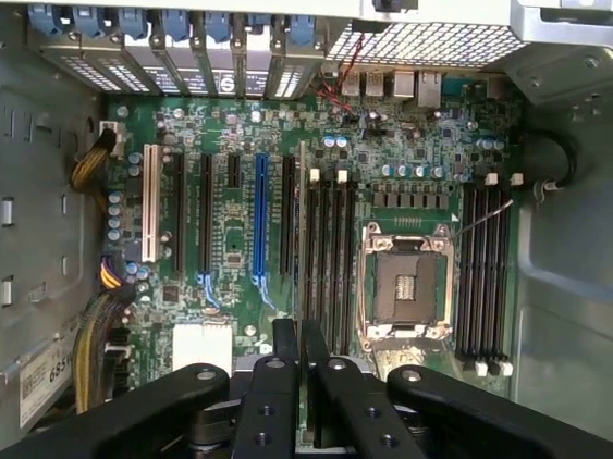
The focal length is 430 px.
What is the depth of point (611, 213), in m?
0.256
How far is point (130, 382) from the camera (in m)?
0.328
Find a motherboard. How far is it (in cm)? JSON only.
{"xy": [314, 208], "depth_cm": 32.8}
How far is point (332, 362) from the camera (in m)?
0.112
